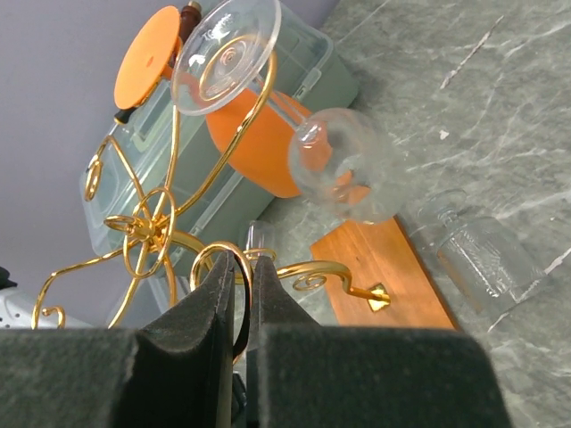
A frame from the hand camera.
- Give me the depth of the spot at x=119, y=111. (Unit: cm) Format: JSON
- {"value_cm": 55.5}
- Quick one: the spot at x=475, y=314 or the spot at x=168, y=66, which is farther out from the camera? Format: JSON
- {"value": "spot at x=475, y=314"}
- Report the point-to-point distance between the spot at x=500, y=353 and the spot at x=26, y=108. (Unit: cm) Format: JSON
- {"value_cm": 66.9}
- Camera-to-spot at x=26, y=108 range in cm? Format: JSON
- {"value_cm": 53.8}
- Tell me the distance from the camera to the spot at x=500, y=353. (Unit: cm) Format: JSON
- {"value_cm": 38.1}
- What's the camera depth reading for the spot at x=178, y=86 in cm? Format: JSON
- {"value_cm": 19.3}
- Camera-to-spot at x=501, y=354 range in cm? Format: JSON
- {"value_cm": 38.0}
